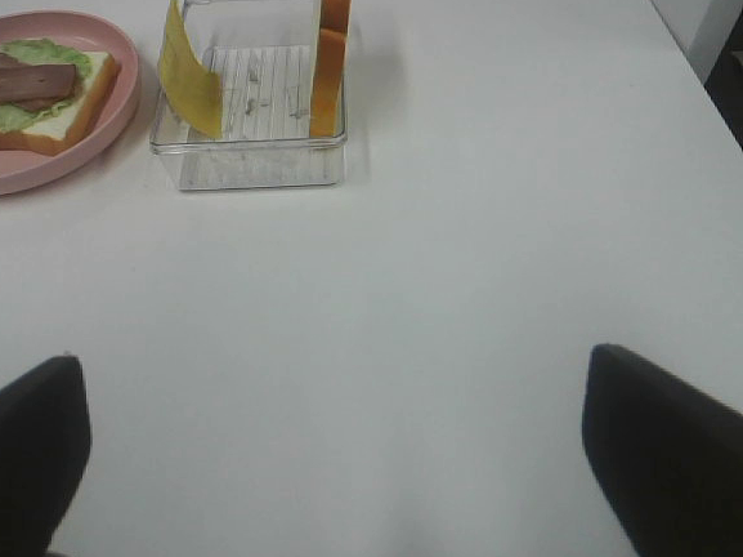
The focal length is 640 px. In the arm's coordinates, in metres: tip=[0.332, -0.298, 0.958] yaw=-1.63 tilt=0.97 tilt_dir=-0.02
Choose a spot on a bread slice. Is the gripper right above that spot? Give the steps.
Bread slice: pixel (54, 134)
Where the gripper would land: below the picture
Offset right in the picture: about -0.209 m
Offset up in the picture: about 0.288 m
Picture right, in the arm's axes = (cos(yaw), sin(yaw)) = (cos(-1.63), sin(-1.63)) = (-0.059, -0.998)
Picture up, in the arm's axes = (-sin(yaw), cos(yaw)) = (0.998, -0.059)
Move = offset right * picture right + offset up * picture up = -0.209 * (-0.059, -0.998) + 0.288 * (0.998, -0.059) = (0.300, 0.192) m
Goal = tip + move = (0.332, -0.298) + (0.300, 0.192) = (0.632, -0.106) m
Length of the move = sqrt(0.300^2 + 0.192^2) = 0.356 m
Lined up (within 0.02 m)? 0.356 >= 0.02, so no
